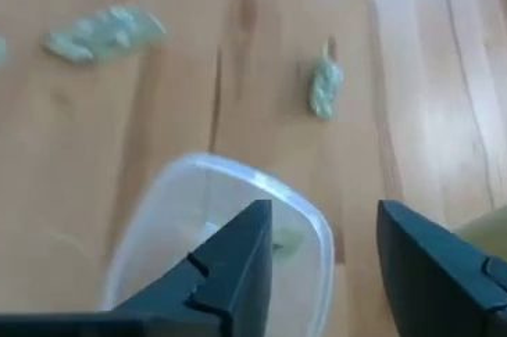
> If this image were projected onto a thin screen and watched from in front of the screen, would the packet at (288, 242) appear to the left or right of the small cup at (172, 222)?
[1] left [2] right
2
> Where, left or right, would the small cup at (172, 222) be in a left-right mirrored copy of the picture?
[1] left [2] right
2
